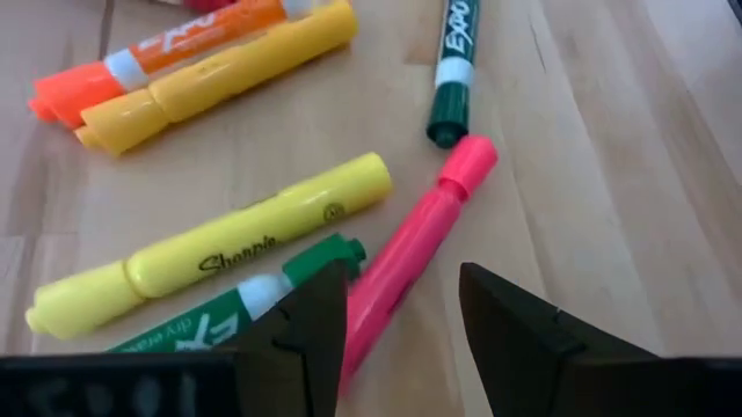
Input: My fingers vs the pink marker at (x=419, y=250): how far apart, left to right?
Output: 0.6 cm right
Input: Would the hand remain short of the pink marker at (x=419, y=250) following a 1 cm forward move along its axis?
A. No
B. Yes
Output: B. Yes
